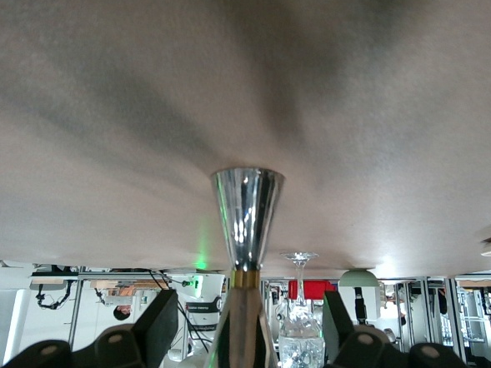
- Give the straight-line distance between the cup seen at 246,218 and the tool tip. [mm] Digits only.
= 50
